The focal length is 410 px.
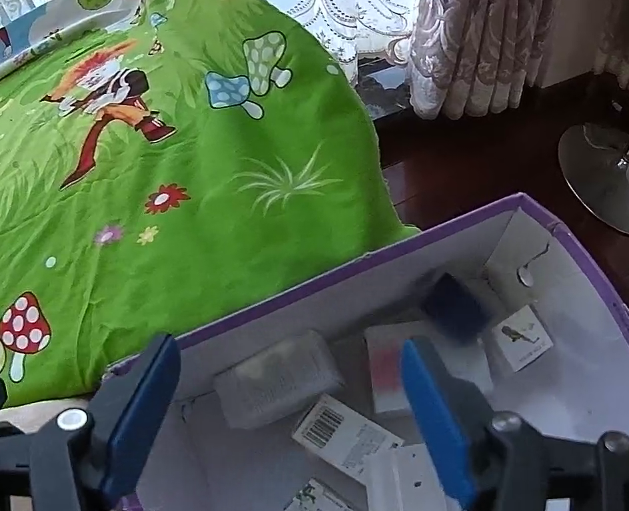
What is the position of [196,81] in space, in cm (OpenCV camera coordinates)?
(-10.7, -15.8, 33.9)

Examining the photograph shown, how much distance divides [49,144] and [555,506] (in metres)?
0.556

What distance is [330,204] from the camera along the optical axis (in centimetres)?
26.9

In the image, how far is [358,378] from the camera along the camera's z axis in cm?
29.2

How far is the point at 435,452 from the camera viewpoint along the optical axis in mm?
87

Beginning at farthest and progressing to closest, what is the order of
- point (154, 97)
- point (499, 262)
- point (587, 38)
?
point (587, 38), point (154, 97), point (499, 262)

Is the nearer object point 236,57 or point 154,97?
point 236,57

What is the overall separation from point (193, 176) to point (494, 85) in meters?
0.915

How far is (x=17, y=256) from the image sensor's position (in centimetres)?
28.0

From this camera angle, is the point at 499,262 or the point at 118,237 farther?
the point at 499,262

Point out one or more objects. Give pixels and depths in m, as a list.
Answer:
- barcoded box [342, 434]: 0.258 m
- blurred dark blue box [456, 310]: 0.298 m
- white case [406, 510]: 0.223 m
- green cartoon bedspread [186, 164]: 0.304 m

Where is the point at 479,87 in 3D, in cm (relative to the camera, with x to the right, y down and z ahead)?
(42.5, -41.9, 92.2)

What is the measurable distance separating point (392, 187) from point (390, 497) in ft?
2.852

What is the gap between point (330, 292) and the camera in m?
0.250

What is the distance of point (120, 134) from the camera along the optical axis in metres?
0.341

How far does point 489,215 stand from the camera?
253 millimetres

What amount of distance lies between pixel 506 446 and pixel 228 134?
0.288 metres

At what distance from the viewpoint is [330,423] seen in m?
0.263
